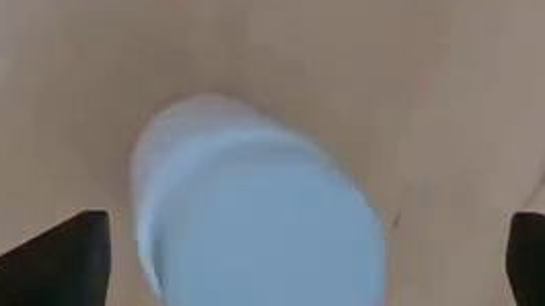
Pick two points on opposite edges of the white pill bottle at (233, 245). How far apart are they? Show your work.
Real size ≈ 3.6 cm
Endpoints: (154, 293), (350, 176)
Apparent size = √((350 − 154)² + (293 − 176)²) = 228 px
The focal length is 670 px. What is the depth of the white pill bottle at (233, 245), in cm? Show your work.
Depth = focal length × real size / apparent size = 670 × 3.6 / 228 = 10.6 cm
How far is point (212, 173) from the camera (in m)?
0.104
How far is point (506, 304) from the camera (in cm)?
19.6
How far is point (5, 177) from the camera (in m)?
0.165
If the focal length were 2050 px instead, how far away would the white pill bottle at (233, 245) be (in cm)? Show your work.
Depth = focal length × real size / apparent size = 2050 × 3.6 / 228 = 32.4 cm
